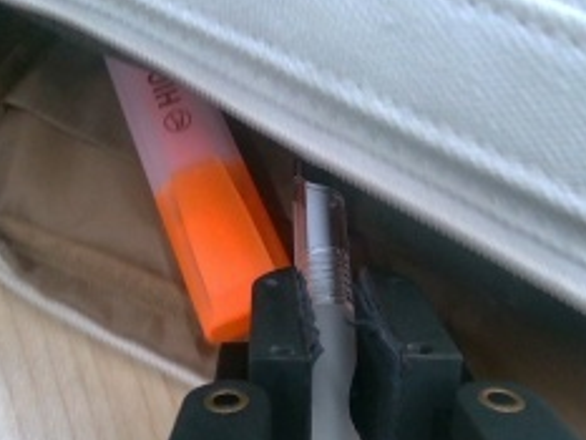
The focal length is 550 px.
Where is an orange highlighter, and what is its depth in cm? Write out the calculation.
Pixel: (207, 220)
Endpoints: (157, 205), (247, 172)
Size in pixels = √((247 - 157)² + (205 - 172)²) = 96 px
True size ≈ 2.2 cm
Distance = focal length × true size / size in pixels = 550 × 2.2 / 96 = 12.6 cm
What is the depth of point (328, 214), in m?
0.102
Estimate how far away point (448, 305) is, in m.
0.139
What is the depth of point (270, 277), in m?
0.097
